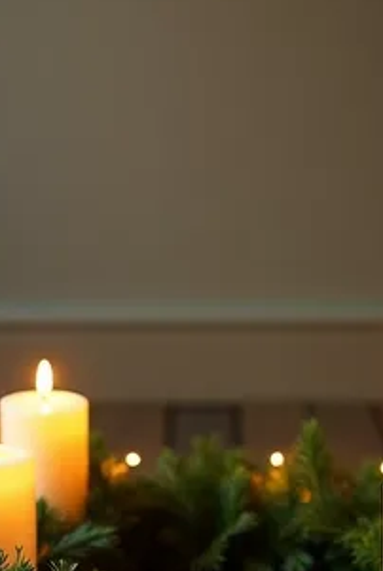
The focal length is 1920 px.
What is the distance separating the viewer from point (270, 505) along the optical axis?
2.33 m

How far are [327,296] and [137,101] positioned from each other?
535 millimetres

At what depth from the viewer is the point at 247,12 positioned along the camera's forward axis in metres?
3.75

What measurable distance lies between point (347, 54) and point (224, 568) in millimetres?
1660

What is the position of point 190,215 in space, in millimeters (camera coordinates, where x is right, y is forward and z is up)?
(-2, 3801, 138)

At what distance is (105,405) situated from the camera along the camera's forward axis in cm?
379

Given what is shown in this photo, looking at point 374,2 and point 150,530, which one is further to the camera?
point 374,2

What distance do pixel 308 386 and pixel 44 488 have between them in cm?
160

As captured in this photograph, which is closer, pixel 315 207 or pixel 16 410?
pixel 16 410

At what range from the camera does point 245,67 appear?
3.77 m

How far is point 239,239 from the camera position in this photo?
12.5 feet

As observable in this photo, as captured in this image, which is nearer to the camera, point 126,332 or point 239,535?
point 239,535

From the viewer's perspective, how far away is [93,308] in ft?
12.5

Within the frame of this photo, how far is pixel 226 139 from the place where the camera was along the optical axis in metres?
3.78

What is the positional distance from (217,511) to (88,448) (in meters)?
0.18

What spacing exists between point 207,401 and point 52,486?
60.9 inches

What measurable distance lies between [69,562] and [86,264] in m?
1.71

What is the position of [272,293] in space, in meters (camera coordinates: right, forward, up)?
(0.16, 3.82, -0.02)

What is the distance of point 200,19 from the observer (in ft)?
12.3

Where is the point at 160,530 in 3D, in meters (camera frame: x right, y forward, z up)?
(-0.04, 2.36, -0.30)

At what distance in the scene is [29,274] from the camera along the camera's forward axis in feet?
12.5
